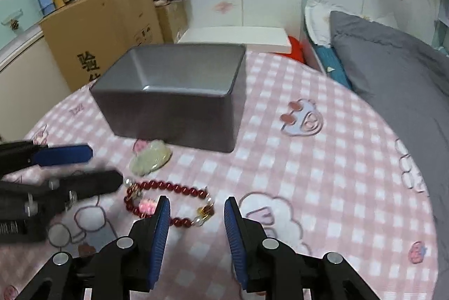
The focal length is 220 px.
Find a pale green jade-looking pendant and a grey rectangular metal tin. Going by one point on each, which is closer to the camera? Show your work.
Pale green jade-looking pendant: pixel (149, 159), depth ≈ 20.3 cm
Grey rectangular metal tin: pixel (175, 109), depth ≈ 17.9 cm
Depths: 17.9 < 20.3
Closer: grey rectangular metal tin
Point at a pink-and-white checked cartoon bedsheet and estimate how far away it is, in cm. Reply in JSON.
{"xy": [319, 186], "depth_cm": 16.6}
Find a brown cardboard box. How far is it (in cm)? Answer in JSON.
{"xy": [98, 36], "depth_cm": 70.5}
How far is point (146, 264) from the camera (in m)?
0.07
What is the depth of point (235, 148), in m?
0.21
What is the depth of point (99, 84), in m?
0.21
